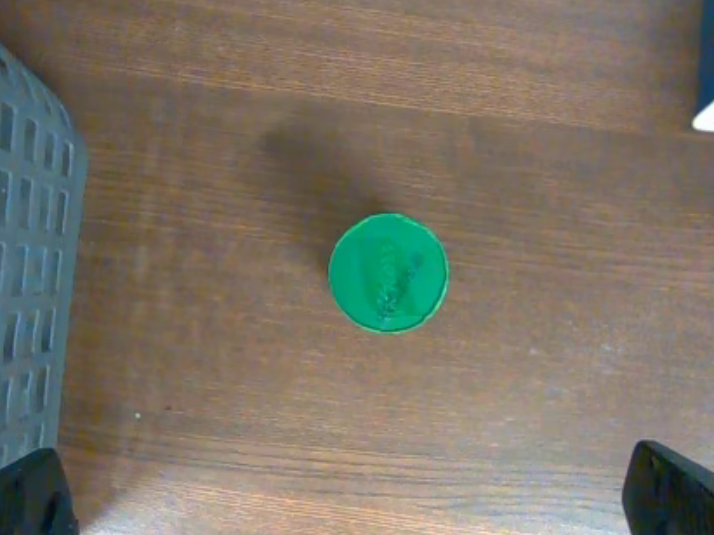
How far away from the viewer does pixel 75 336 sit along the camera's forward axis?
15.61 inches

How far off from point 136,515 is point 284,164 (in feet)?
0.881

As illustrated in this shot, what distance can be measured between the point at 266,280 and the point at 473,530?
0.224 m

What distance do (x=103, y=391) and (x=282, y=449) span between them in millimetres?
133

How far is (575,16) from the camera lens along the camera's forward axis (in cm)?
39.9

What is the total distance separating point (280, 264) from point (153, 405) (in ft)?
0.439

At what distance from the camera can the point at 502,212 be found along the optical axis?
39.4 cm

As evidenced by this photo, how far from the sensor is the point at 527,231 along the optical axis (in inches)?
15.46

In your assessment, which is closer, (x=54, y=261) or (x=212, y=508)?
(x=54, y=261)

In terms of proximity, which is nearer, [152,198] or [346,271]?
[346,271]

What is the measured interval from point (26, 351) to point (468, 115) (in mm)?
325

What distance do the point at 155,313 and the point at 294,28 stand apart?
0.225 metres

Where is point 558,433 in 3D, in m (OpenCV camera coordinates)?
(0.138, 0.114, 0.386)

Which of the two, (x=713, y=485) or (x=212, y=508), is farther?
(x=212, y=508)

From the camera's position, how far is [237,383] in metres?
0.393

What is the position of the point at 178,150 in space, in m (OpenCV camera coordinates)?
(-0.127, -0.083, 0.401)

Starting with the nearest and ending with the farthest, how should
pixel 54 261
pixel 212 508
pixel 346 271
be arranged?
pixel 346 271 → pixel 54 261 → pixel 212 508

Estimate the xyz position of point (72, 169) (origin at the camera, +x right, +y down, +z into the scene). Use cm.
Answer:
(-19.1, -6.6, 37.5)

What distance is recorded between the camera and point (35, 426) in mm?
359

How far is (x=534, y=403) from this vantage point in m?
0.387

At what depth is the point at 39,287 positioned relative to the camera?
34.6 centimetres

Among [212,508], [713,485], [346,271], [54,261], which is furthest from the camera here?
[212,508]

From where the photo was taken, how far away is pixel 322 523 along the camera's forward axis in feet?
1.271
